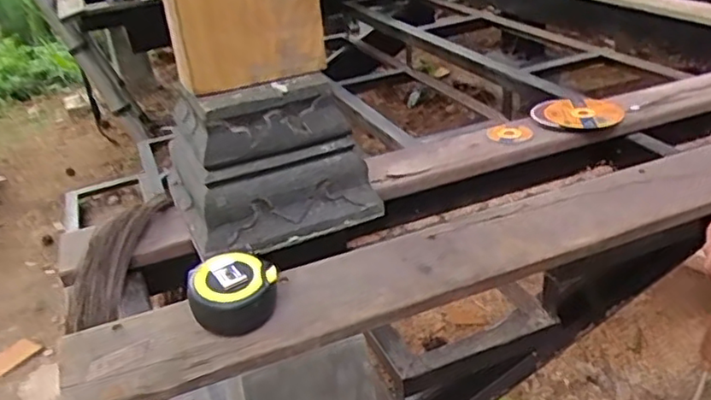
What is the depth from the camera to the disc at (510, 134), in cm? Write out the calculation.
Edge pixels: (486, 133), (533, 135)
Physical size across the view ≈ 6.5 cm
Apparent size = √((533 - 486)² + (135 - 133)²) = 47 px
Focal length ≈ 650 px
Distance from the camera = focal length · physical size / apparent size = 650 · 6.5 / 47 = 89.9 cm
